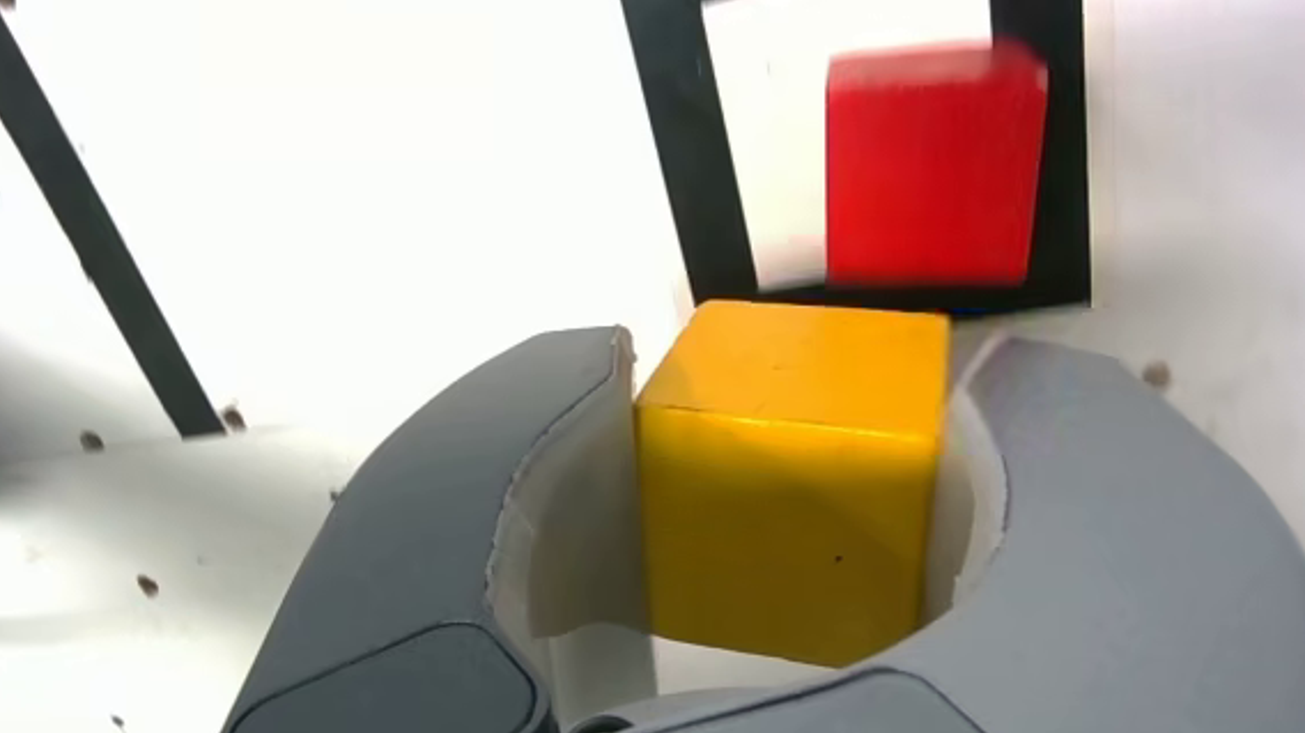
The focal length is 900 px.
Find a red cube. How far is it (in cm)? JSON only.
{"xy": [933, 132], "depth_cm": 17.1}
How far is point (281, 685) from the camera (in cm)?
7.4
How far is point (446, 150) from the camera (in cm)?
23.5
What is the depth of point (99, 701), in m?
0.40
